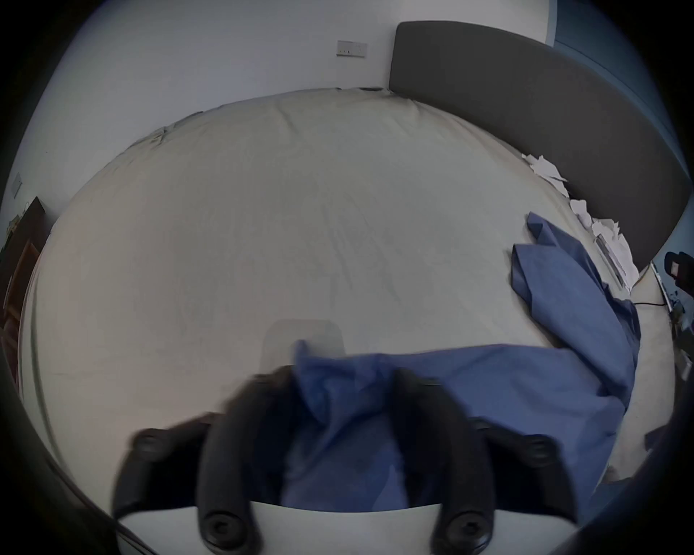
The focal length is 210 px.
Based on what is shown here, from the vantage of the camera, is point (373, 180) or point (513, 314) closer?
point (513, 314)

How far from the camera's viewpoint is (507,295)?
147 millimetres

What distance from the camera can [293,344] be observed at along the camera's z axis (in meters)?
0.12

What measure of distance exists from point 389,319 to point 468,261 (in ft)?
0.32

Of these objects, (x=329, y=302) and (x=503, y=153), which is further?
(x=503, y=153)

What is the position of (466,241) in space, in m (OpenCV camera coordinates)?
(0.115, -0.035, 0.177)

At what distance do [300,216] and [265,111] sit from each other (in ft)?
1.73

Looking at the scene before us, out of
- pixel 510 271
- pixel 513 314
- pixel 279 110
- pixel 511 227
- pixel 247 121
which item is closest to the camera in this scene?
pixel 513 314

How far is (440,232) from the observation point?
180mm

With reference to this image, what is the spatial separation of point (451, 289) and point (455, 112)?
959mm

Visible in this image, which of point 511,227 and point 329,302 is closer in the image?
point 329,302

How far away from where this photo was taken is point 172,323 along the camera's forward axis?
11.3 cm

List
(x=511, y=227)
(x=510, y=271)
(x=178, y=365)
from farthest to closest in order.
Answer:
(x=511, y=227), (x=510, y=271), (x=178, y=365)

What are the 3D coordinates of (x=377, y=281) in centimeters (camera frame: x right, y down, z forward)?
(2.1, 0.2, 14.5)

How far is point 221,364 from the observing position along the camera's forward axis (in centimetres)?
10.5

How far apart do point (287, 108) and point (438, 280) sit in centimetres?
61.4

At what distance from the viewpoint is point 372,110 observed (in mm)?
456

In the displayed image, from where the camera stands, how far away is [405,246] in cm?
16.5

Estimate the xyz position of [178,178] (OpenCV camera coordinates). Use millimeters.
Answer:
(-261, -155, 222)

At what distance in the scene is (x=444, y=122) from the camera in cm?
47.7

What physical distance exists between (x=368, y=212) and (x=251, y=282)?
0.392 feet

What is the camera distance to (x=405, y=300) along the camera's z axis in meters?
0.14

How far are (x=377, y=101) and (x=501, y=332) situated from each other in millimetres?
813
